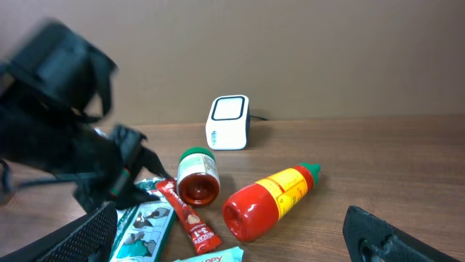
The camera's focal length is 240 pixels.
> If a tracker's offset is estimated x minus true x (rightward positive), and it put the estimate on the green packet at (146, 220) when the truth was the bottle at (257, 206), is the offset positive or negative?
negative
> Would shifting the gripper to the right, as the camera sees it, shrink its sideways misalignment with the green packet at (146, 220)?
no
